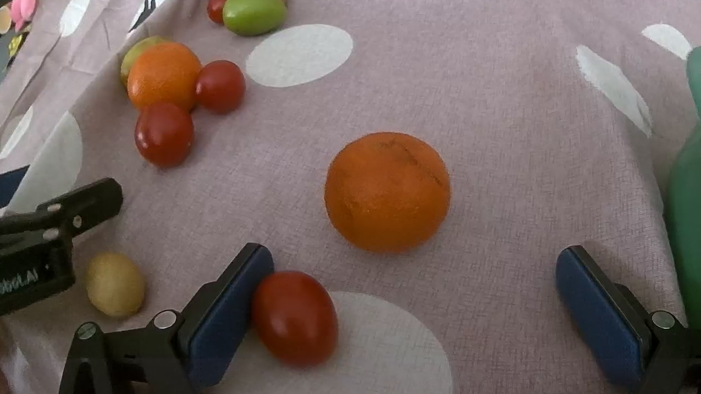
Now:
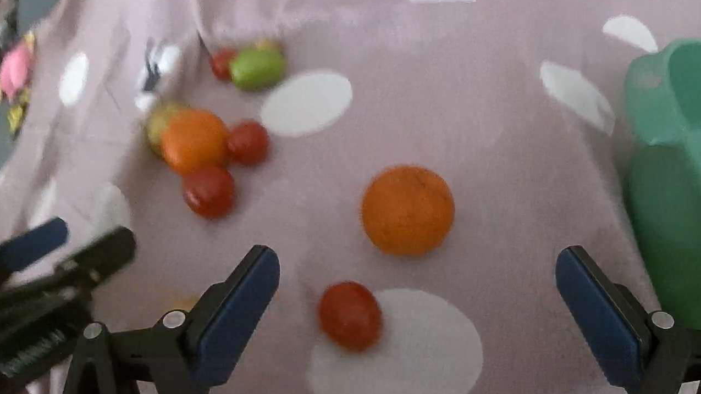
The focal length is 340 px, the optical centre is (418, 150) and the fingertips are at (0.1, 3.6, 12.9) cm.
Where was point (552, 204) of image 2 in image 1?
[574, 209]
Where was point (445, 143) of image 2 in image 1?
[450, 119]
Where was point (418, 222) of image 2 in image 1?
[397, 206]
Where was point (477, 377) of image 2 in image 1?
out of view
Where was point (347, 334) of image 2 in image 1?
[285, 341]
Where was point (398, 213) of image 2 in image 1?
[373, 189]
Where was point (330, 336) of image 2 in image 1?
[261, 339]
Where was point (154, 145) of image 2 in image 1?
[123, 77]
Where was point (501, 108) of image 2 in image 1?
[524, 89]
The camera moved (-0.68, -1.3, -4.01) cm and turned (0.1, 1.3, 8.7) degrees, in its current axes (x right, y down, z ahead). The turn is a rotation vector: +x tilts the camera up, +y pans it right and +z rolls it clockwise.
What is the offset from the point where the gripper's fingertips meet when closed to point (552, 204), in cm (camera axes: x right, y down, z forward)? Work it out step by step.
In image 1: (574, 209)
Lens distortion: too large to triangulate
Depth ≈ 16.4 cm
Right of the camera ≈ 6.9 cm
Down from the camera ≈ 2.8 cm
From the fingertips = (right, down, depth) - fingertips = (6.9, 2.8, 16.4) - (0.1, 3.6, 12.9) = (6.8, -0.8, 3.5) cm
Would the fingertips close on that exact spot? no
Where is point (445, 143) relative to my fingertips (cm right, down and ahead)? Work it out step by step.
In image 1: (450, 119)
Lens distortion: small
Corrected for the turn = (450, 119) rotated by (-0.1, -1.3, -8.7) degrees = (437, 116)
Shift in y = 116 - 143 = -27 px
Pixels from centre = 116 - 150 = -34 px
Depth = (focal length · move down - pixels from centre · move ahead) / shift = (340 · (-1.3) - (-34) · (-4.01)) / (-27) = (-442 - 136.34) / (-27) = -578.34 / (-27) = 21.4 cm
Right of the camera = (x - centre x) · depth / focal length = (445 - 418) · 21.4 / 340 = 1.7 cm
Down from the camera = (y - centre y) · depth / focal length = (143 - 150) · 21.4 / 340 = -0.4 cm
From the fingertips = (right, down, depth) - fingertips = (1.7, -0.4, 21.4) - (0.1, 3.6, 12.9) = (1.6, -4.0, 8.5) cm
Would the fingertips close on that exact spot? no
